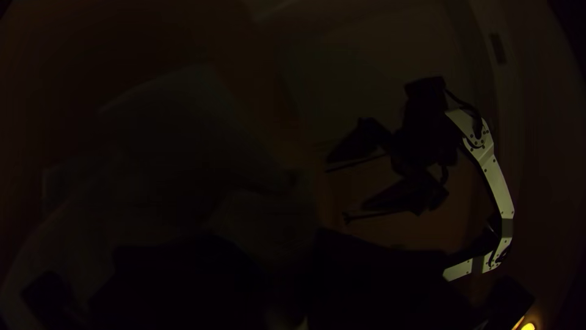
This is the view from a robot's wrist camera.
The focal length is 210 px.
What distance separates the surface at (375, 206) from the camera? (in centimetres) Leave out the unit. -> 20.7
What distance is the surface at (444, 110) from the camera at? (in centimetres) Leave out the unit. -> 22.1
From the surface at (444, 110), how far is the surface at (375, 206)? (in centimetres) Leave out the unit. -> 17.6
